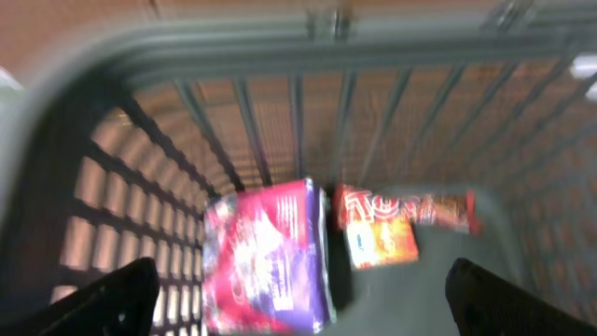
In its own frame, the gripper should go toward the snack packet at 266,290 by 1.2 in to the left and 5.8 in down.
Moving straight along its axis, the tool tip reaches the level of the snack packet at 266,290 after 4.9 in.
